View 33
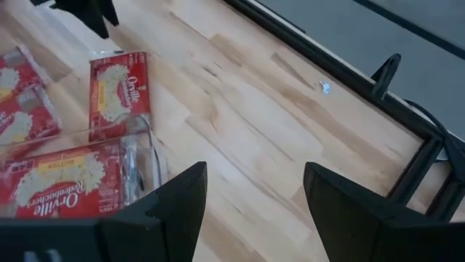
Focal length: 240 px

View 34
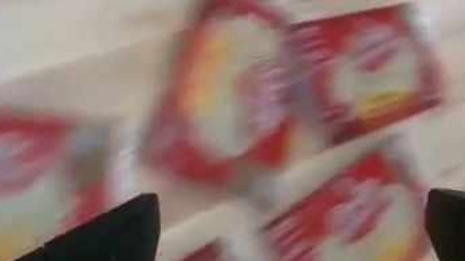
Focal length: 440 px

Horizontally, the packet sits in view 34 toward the right.
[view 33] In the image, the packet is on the left.
